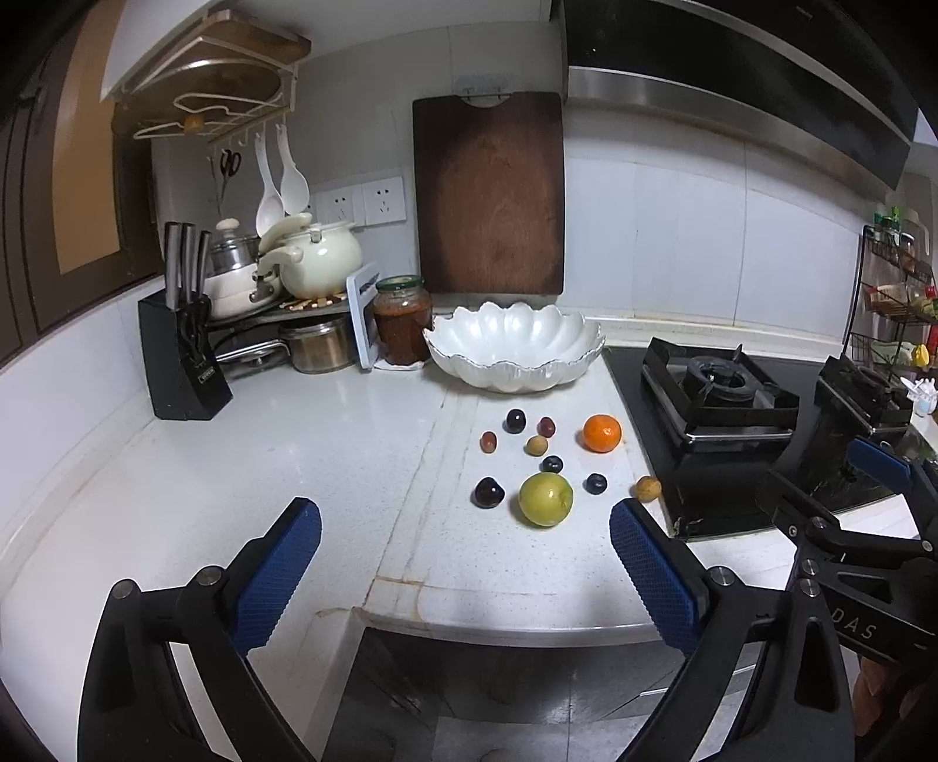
Between the green apple and the empty white scalloped bowl, the one lying at greater depth is the empty white scalloped bowl.
The breadth of the green apple is about 4.6 cm.
The Euclidean distance from the hanging cutting board @ (489, 194) to the empty white scalloped bowl @ (513, 345) measures 27.8 cm.
